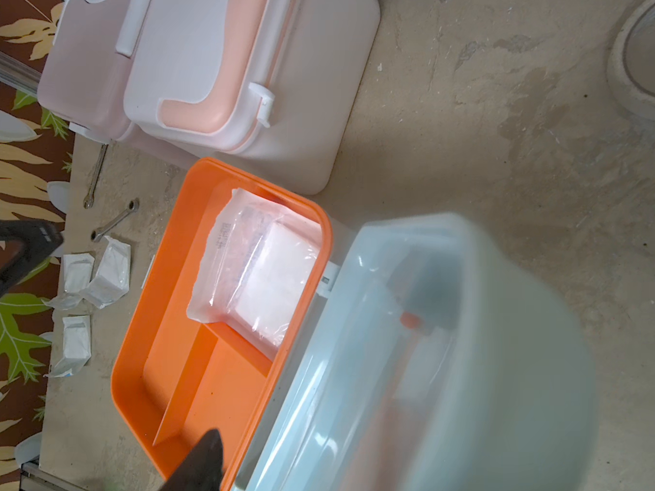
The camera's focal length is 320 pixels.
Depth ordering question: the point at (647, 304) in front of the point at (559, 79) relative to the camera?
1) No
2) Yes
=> 2
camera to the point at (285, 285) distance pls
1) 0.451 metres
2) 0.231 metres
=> 2
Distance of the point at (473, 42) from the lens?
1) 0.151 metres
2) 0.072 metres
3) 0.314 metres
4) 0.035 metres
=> 3
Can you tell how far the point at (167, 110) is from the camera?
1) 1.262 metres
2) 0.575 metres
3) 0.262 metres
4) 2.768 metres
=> 3
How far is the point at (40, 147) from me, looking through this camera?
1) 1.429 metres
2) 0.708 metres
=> 2
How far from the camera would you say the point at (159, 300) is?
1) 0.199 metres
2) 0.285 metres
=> 2
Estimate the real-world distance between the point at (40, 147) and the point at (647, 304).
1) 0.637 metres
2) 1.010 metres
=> 2
